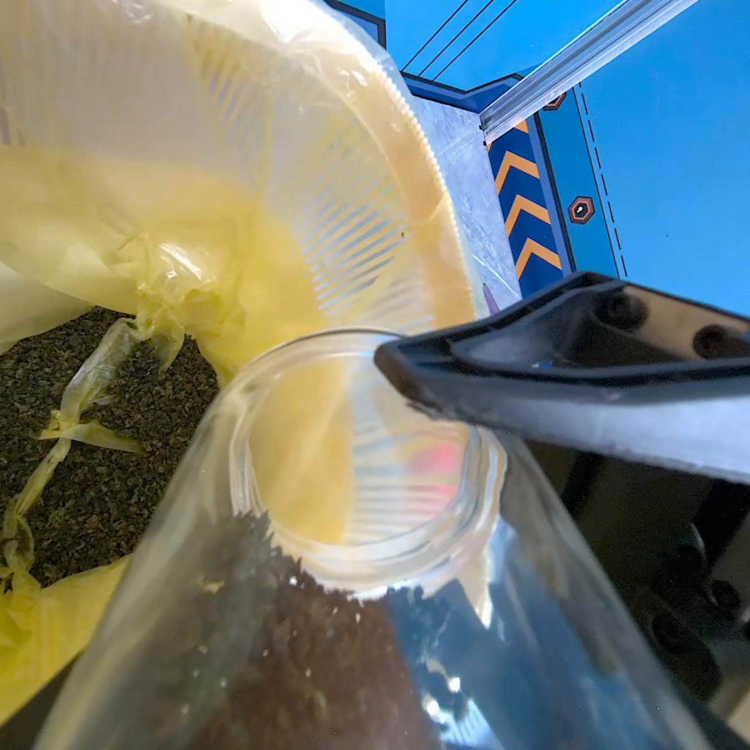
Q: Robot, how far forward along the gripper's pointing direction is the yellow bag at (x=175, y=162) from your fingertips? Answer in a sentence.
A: Looking down the gripper's axis, the fingertips are behind the yellow bag by 144 millimeters.
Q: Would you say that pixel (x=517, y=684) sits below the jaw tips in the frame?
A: Yes.
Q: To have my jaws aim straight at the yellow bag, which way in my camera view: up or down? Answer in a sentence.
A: Per the wrist feed, pointing the jaws at the yellow bag needs a move up.
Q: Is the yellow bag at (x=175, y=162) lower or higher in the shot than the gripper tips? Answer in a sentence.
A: The yellow bag at (x=175, y=162) is higher in the shot.
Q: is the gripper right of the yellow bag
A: yes
